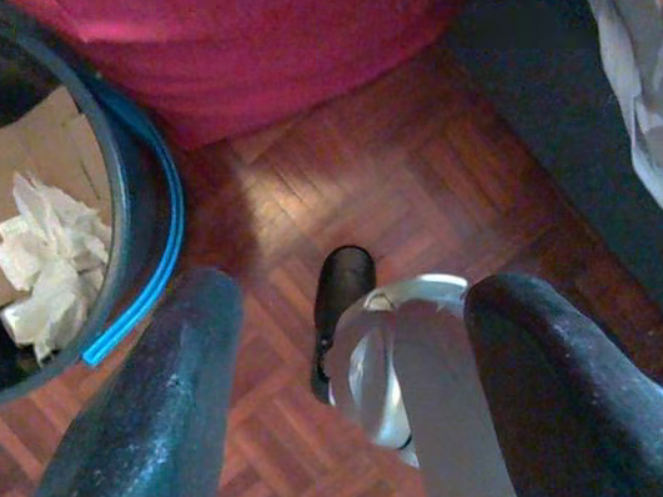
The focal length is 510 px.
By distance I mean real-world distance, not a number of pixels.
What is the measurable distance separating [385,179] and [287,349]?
0.811 ft

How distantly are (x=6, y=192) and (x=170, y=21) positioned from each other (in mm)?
270

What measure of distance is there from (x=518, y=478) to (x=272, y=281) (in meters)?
0.562

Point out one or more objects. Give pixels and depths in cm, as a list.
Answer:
- wooden floor [441, 180]: 62.9 cm

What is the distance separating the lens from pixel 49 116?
0.453 meters

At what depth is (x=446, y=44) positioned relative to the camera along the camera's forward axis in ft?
1.935

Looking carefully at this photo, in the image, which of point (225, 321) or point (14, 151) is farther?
point (14, 151)

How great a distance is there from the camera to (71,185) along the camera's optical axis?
0.475 m

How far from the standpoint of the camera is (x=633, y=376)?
0.219 feet

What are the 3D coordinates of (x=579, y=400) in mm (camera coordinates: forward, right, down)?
(65, 32, 20)

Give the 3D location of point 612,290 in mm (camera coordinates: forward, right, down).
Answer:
(631, 351, 53)

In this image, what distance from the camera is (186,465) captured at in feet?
0.195

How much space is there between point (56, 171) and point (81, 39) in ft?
0.573

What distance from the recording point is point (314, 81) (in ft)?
1.758

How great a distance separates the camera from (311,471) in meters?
0.638

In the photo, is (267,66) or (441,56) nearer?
(267,66)

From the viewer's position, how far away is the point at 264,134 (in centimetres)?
62.2

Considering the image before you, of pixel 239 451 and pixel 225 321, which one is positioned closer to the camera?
pixel 225 321
